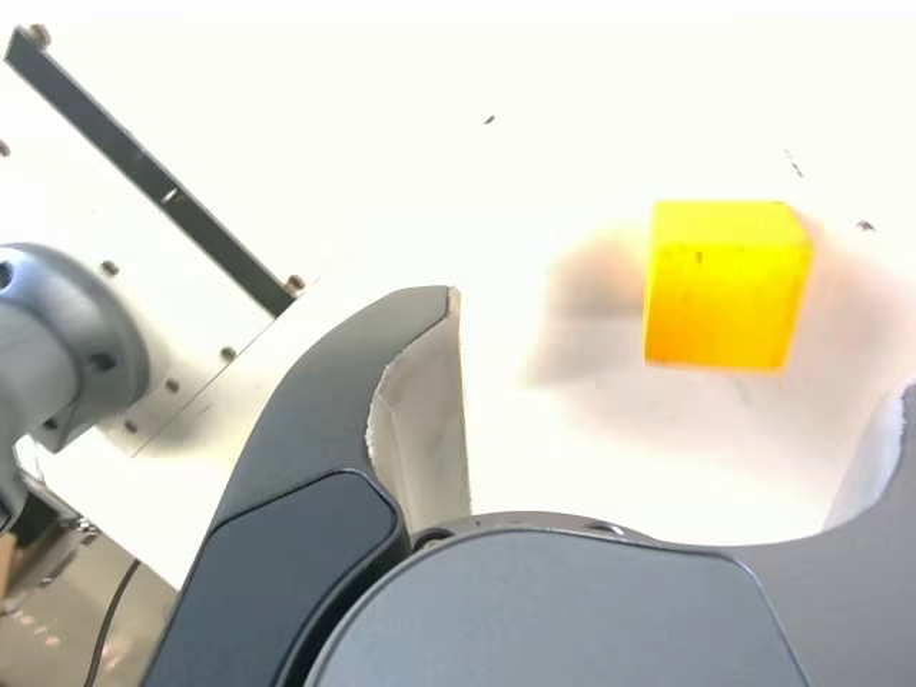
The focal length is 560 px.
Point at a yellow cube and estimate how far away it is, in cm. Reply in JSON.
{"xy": [730, 268], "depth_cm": 15.2}
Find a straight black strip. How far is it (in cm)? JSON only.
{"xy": [33, 65], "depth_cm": 22.7}
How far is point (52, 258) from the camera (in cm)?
27.3
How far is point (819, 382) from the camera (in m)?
0.204
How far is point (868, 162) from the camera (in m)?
0.165
